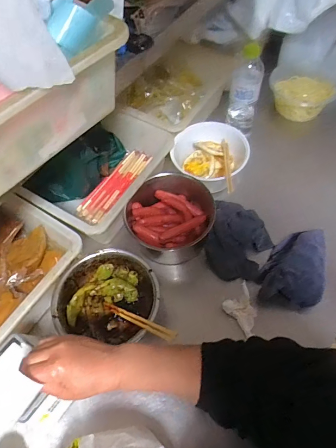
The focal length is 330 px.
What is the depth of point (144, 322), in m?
0.560
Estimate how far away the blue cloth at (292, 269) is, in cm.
62.2
